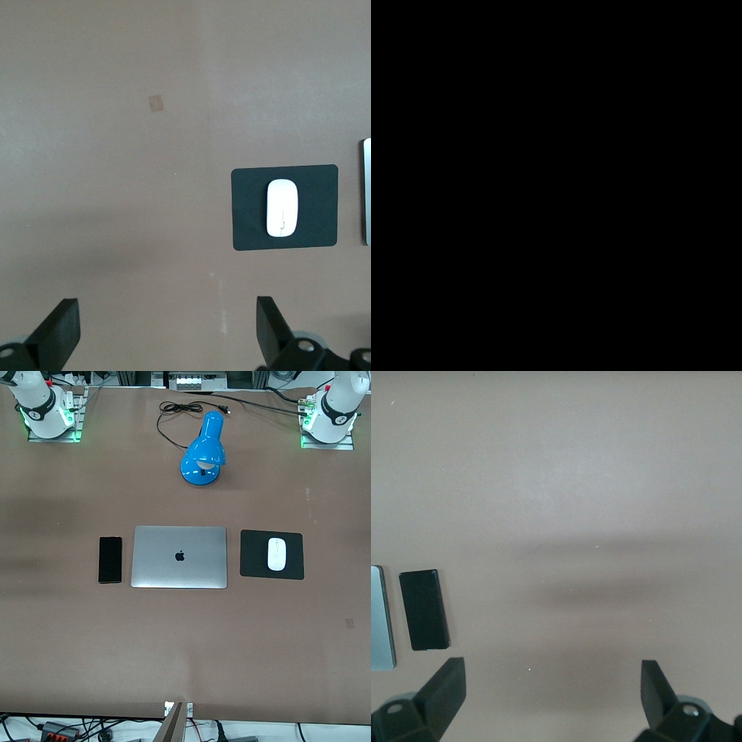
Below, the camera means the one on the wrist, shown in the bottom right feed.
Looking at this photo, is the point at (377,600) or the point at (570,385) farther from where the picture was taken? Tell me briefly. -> The point at (377,600) sits farther back.
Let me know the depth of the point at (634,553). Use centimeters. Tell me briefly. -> 54.1 cm.
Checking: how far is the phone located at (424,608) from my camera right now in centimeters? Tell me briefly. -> I'd estimate 58.9 cm.
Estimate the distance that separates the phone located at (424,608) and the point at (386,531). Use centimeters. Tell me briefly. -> Looks like 16.1 cm.
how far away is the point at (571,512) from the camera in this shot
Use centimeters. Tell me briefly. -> 54.0 cm.
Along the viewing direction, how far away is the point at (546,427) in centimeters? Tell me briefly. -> Roughly 52.1 cm from the viewpoint.
